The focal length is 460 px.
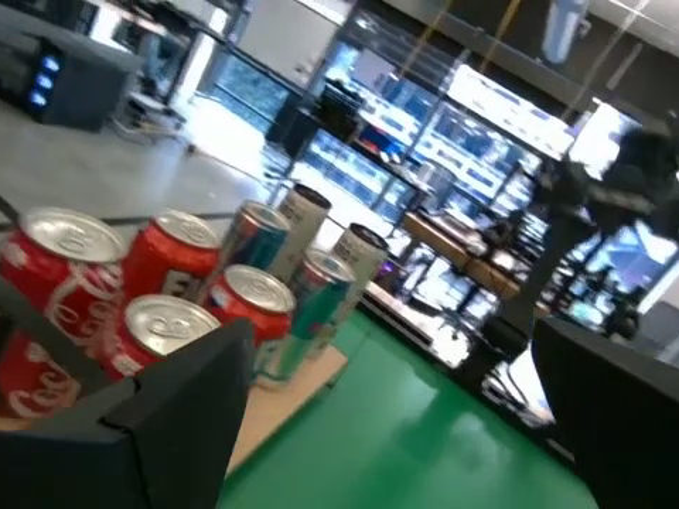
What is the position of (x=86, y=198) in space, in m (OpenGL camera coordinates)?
(-1.385, 0.307, -2.545)

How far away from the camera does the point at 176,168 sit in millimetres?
3724

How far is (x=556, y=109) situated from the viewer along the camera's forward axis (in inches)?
171.18

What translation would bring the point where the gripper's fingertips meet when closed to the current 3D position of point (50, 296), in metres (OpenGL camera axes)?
(-0.170, -0.003, -0.142)

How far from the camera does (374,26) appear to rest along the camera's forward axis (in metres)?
4.706

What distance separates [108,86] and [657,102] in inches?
184.12

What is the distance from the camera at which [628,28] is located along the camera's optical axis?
4.133 metres

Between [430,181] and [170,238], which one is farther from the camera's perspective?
[430,181]

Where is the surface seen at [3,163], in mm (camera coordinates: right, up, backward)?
(-1744, 474, -2412)

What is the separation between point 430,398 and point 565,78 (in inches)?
178.80

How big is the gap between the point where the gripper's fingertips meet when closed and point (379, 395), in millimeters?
582

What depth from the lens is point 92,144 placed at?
3255mm

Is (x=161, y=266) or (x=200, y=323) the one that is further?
(x=161, y=266)

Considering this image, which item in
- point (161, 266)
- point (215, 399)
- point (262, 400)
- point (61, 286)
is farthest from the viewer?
point (262, 400)

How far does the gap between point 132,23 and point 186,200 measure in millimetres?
1485

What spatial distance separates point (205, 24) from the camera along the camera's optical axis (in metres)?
4.441

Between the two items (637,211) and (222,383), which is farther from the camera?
(637,211)

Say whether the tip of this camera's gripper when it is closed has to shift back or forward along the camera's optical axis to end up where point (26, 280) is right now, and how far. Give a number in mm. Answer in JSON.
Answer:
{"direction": "forward", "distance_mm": 138}

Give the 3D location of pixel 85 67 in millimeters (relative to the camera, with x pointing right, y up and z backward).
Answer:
(-1713, 1266, -3130)

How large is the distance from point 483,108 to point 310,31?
198.3 cm

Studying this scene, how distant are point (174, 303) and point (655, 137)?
1.750 feet

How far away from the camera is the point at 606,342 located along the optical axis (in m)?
0.088

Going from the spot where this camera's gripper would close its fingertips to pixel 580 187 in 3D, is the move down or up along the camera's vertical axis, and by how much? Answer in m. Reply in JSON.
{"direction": "up", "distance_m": 0.097}

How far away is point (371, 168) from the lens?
4.710 meters

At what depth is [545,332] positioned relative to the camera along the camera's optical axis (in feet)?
0.329

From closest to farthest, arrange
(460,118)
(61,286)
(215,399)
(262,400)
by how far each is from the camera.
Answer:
(215,399)
(61,286)
(262,400)
(460,118)

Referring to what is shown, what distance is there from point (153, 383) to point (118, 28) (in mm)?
4183
